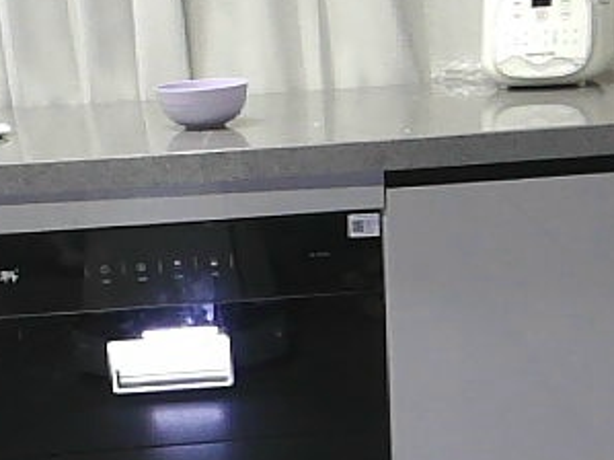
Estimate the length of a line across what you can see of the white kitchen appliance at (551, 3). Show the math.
True size: about 19.1 cm
Edge pixels: (483, 3), (610, 3)
Apparent size = 610 - 483 = 127 px
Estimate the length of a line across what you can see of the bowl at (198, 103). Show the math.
True size: about 11.1 cm
Edge pixels: (161, 103), (243, 103)
Apparent size = 243 - 161 = 82 px
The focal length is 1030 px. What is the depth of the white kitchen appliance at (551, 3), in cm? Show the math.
Depth = focal length * true size / apparent size = 1030 * 19.1 / 127 = 154.9 cm
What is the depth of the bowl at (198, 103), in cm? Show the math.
Depth = focal length * true size / apparent size = 1030 * 11.1 / 82 = 139.4 cm
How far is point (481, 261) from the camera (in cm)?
134.9
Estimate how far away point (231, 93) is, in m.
1.41
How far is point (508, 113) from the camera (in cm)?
141.6
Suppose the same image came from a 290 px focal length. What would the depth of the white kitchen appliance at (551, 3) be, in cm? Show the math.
Depth = focal length * true size / apparent size = 290 * 19.1 / 127 = 43.6 cm
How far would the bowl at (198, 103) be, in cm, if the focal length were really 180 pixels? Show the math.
Depth = focal length * true size / apparent size = 180 * 11.1 / 82 = 24.4 cm
